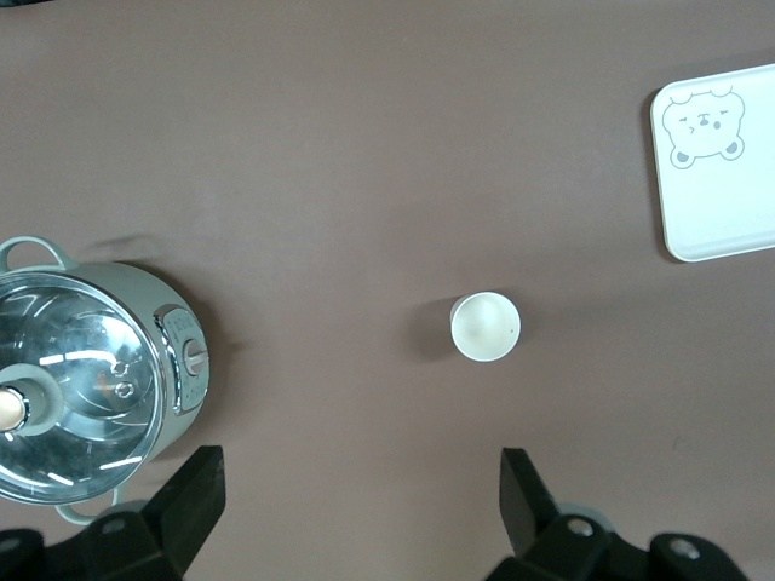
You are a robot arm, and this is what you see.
(1) Should the cup go down or up in the frame in order to reach the tray seen at (711, 121)?
Solution: up
(2) Would the robot find the cup too wide for its fingers, which open to 1 inch? Answer yes or no.
Solution: yes
(3) With the cup as the goal, is the required motion of the tray seen at (711, 121) to the left or to the right in the image?
Solution: left
